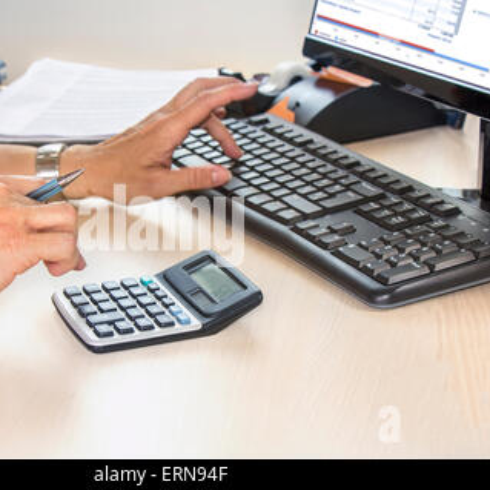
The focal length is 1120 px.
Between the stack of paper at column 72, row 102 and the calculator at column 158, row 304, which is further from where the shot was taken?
My answer is the stack of paper.
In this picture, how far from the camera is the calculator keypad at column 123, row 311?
Roughly 73.2cm.
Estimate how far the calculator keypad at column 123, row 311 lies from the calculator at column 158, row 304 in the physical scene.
Somewhere around 2.4cm.
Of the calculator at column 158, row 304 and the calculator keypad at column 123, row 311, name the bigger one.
That would be the calculator.
